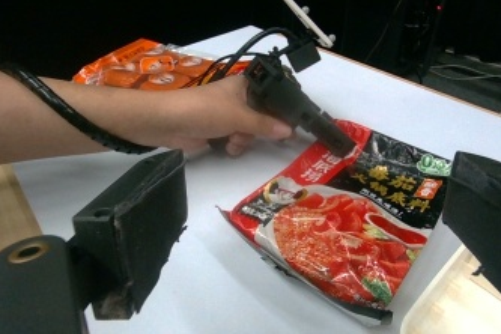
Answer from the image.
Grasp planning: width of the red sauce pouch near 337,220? ~5.4 inches
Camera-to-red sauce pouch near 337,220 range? ~10.1 inches
